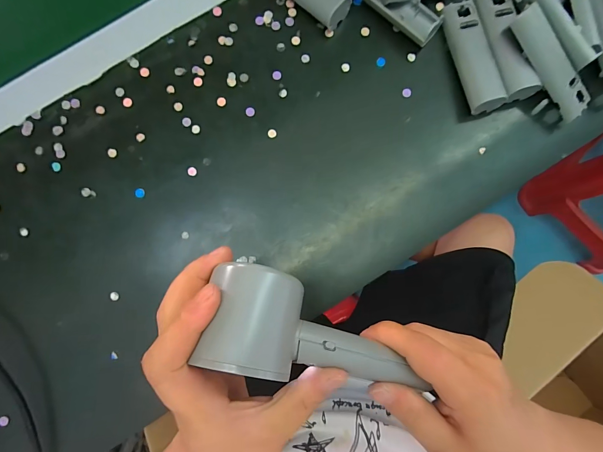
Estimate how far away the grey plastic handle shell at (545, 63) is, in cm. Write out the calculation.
Opposite edges: (521, 11), (580, 115)
Real span: about 10.6 cm
Apparent span = sqrt((580 - 521)^2 + (115 - 11)^2) = 120 px
Focal length: about 310 px
Distance from the camera = focal length * real span / apparent span = 310 * 10.6 / 120 = 27.4 cm
